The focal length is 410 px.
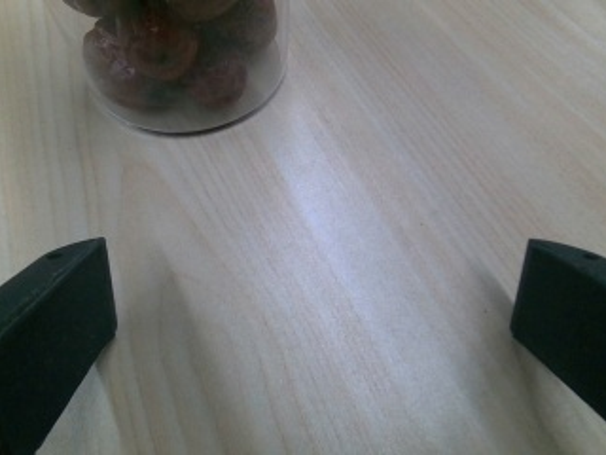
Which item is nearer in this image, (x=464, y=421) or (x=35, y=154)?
(x=464, y=421)

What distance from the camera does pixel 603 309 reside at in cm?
7.6

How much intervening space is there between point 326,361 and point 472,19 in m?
0.180

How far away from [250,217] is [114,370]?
0.067 m

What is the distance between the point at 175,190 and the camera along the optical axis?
15.2 centimetres

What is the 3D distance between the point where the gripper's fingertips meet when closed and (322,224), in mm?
37

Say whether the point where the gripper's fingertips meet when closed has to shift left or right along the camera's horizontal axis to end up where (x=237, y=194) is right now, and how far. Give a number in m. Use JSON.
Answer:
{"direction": "left", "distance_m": 0.026}

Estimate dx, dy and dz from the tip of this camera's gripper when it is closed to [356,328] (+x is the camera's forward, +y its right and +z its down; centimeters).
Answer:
(1.9, 1.6, 2.6)

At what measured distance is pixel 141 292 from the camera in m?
0.133

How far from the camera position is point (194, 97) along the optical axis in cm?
15.2

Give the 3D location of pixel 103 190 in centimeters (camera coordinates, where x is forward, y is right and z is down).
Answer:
(15.0, -7.6, -1.4)

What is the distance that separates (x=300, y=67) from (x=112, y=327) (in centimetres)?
13.7

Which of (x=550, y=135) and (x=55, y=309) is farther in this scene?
(x=550, y=135)

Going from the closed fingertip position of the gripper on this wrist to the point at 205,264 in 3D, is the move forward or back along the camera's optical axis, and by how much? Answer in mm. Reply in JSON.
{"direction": "forward", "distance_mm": 27}

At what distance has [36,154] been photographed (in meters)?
0.156

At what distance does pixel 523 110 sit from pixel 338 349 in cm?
13.1

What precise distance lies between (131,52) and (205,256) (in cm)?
7.4

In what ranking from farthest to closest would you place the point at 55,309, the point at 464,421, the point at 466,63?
the point at 466,63 > the point at 464,421 > the point at 55,309

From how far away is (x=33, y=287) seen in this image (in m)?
0.069

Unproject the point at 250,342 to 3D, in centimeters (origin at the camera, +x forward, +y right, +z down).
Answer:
(12.8, -1.6, 3.6)

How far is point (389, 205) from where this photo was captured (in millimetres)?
154

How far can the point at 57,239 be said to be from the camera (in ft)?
0.461

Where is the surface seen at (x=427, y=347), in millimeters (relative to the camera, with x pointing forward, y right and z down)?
(131, 38, 37)

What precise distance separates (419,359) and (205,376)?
6.5cm

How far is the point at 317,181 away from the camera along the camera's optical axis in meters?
0.158

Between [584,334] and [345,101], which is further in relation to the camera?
[345,101]

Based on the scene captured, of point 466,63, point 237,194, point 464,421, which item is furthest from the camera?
point 466,63
